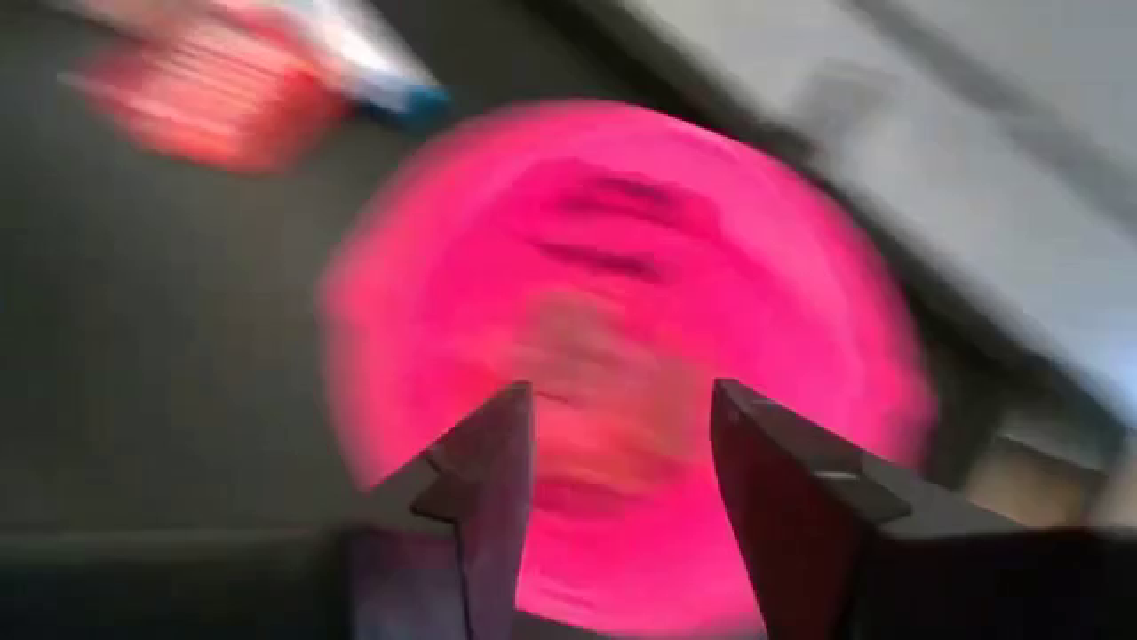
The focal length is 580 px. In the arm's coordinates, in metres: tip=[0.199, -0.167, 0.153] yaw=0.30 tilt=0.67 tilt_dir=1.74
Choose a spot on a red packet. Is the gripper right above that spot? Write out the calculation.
Red packet: at (215, 91)
Going straight down, the gripper lands at: (552, 464)
Error right in the picture ≈ -0.164 m
Error up in the picture ≈ 0.169 m
Picture right, in the arm's axes = (cos(yaw), sin(yaw)) = (cos(0.30), sin(0.30)) = (0.955, 0.296)
Picture up, in the arm's axes = (-sin(yaw), cos(yaw)) = (-0.296, 0.955)
Move = error right * picture right + error up * picture up = -0.164 * (0.955, 0.296) + 0.169 * (-0.296, 0.955) = (-0.207, 0.113) m
Target = tip + move = (0.199, -0.167) + (-0.207, 0.113) = (-0.008, -0.054) m
Distance to move = sqrt((-0.207)^2 + 0.113^2) = 0.236 m
Lined up (within 0.02 m)? 0.236 >= 0.02, so no
